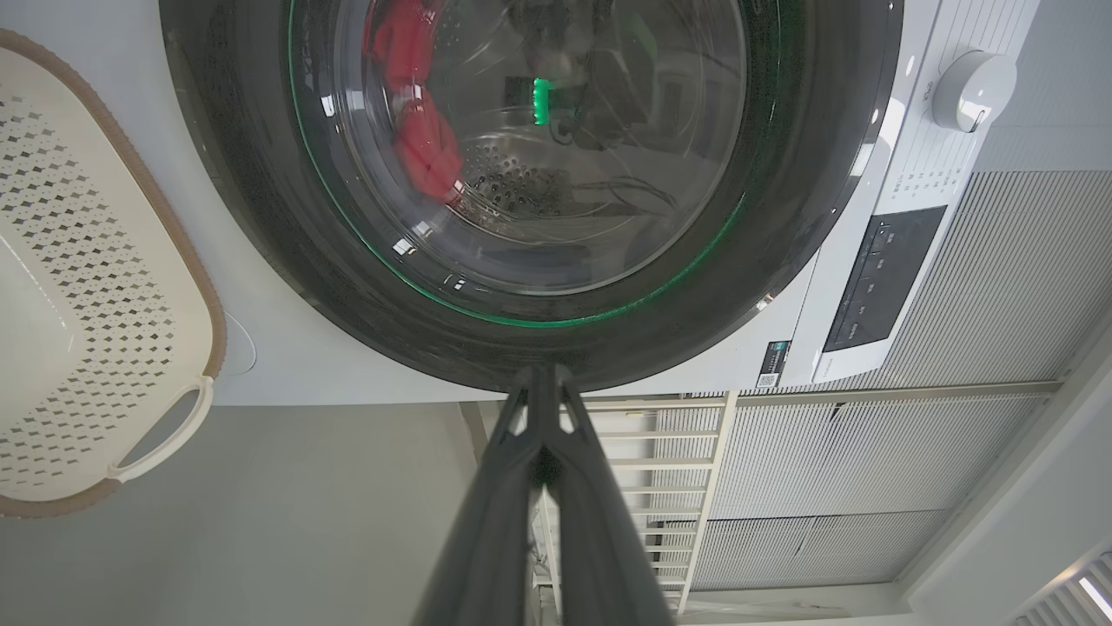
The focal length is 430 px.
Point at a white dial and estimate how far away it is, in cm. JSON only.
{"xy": [972, 87], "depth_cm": 29.2}
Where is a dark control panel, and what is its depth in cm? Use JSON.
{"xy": [881, 278], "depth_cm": 37.8}
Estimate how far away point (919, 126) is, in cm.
30.9
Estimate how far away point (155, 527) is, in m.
0.472
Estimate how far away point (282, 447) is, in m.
0.694
